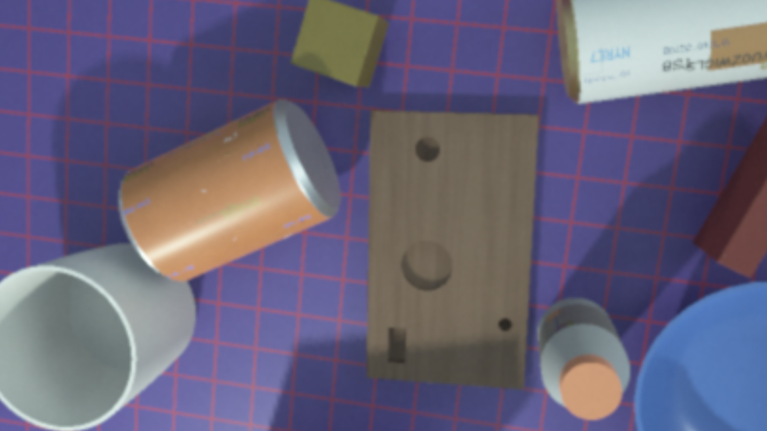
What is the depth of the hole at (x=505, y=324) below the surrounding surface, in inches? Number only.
0.3
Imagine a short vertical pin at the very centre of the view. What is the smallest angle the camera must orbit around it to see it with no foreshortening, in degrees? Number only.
77
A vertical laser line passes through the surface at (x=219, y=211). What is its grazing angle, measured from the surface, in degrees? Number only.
77
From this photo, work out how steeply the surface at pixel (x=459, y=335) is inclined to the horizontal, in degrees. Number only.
0
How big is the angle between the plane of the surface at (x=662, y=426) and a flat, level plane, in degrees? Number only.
49
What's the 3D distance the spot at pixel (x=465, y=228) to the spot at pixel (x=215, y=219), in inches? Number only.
5.9
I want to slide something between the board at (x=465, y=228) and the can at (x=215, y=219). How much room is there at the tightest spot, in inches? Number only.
0.7
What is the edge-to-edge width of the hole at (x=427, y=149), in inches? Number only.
0.6
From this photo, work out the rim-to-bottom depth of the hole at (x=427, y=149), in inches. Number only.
0.3
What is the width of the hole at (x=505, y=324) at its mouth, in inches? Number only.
0.3
